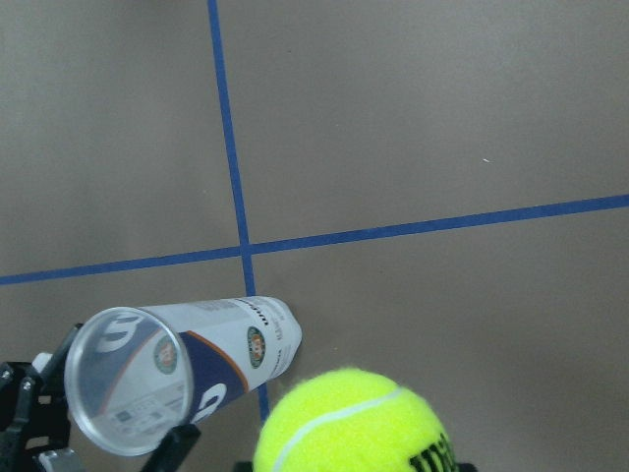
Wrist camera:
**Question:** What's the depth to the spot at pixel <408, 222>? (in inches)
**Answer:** Roughly 16.3 inches from the viewpoint.

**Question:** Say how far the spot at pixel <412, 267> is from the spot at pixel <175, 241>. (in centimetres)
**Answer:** About 24.1 centimetres, straight-line.

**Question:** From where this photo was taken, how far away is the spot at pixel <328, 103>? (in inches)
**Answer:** Looks like 17.0 inches.

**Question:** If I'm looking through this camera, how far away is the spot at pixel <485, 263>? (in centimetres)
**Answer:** Somewhere near 39.8 centimetres.

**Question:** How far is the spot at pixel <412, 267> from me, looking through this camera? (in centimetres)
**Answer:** I'd say 41.3 centimetres.

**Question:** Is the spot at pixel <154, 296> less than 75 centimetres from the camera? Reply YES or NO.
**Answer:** YES.

